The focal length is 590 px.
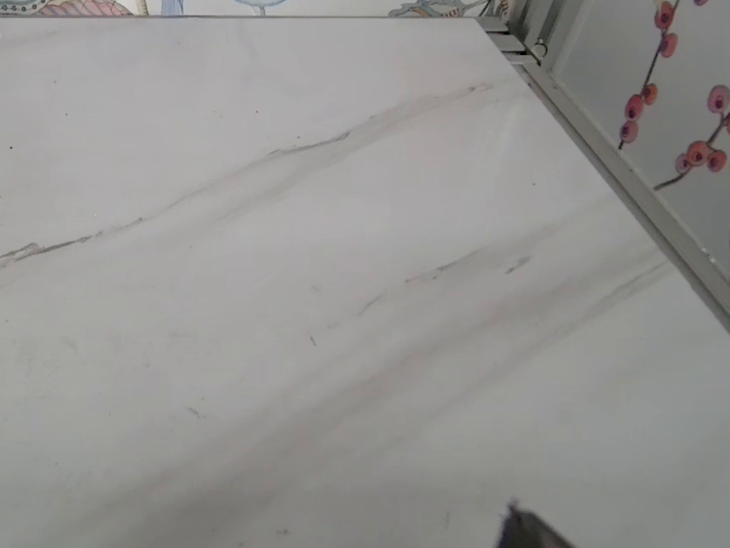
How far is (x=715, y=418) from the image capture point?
255 mm

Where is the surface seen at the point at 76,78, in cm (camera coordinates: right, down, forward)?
(-17.4, -11.2, 31.8)

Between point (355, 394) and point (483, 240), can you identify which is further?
point (483, 240)

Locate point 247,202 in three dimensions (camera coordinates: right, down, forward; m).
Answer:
(-0.057, -0.032, 0.277)

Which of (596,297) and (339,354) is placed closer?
(339,354)

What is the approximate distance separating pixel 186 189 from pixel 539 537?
0.724 feet

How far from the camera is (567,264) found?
0.293 meters

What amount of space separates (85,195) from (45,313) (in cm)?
6.8

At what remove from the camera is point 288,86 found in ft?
1.151

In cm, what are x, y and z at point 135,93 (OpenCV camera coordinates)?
(-13.5, -10.0, 31.8)

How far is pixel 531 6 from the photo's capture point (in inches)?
19.13

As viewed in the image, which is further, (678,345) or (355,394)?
(678,345)

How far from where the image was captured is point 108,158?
0.905 ft

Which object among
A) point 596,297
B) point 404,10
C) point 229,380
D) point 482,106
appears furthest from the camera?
point 404,10

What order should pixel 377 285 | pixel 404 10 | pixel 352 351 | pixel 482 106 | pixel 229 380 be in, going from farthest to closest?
pixel 404 10 → pixel 482 106 → pixel 377 285 → pixel 352 351 → pixel 229 380

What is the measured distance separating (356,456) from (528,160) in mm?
198

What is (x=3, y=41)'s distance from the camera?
328 mm

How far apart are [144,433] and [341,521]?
0.068 m

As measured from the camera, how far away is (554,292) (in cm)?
28.1

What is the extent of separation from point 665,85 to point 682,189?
0.203 feet

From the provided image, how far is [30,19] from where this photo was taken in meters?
0.351

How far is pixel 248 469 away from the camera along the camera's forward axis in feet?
0.642

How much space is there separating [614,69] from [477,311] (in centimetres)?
26.7
